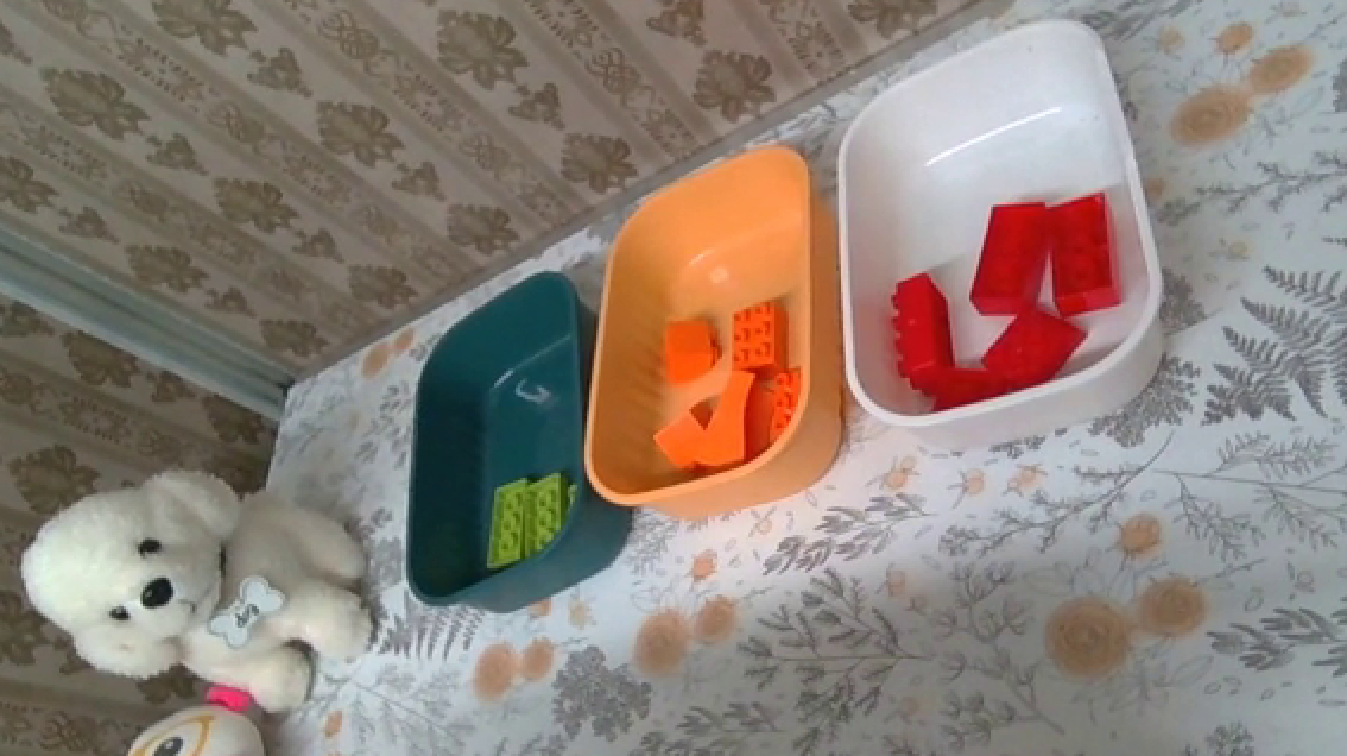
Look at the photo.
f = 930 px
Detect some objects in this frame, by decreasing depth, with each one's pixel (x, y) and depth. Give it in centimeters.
- dark green plastic bin: [504, 395], 76.3 cm
- orange plastic bin: [716, 241], 68.1 cm
- green toy block: [507, 536], 67.4 cm
- green toy block: [547, 495], 67.1 cm
- orange toy block: [692, 350], 64.1 cm
- white plush dog: [167, 571], 62.8 cm
- orange toy block: [759, 341], 60.5 cm
- orange toy block: [680, 441], 60.2 cm
- orange toy block: [787, 393], 58.1 cm
- orange toy block: [761, 402], 58.1 cm
- orange toy block: [723, 443], 57.2 cm
- white plastic bin: [1032, 110], 57.1 cm
- red toy block: [922, 336], 52.5 cm
- red toy block: [1010, 272], 51.9 cm
- red toy block: [956, 386], 50.7 cm
- red toy block: [1034, 348], 49.8 cm
- red toy block: [1084, 276], 49.4 cm

